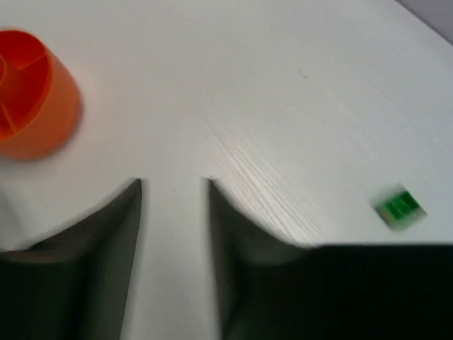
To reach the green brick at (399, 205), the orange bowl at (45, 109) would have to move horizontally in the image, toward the right.
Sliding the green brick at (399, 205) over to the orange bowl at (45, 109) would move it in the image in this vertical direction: up.
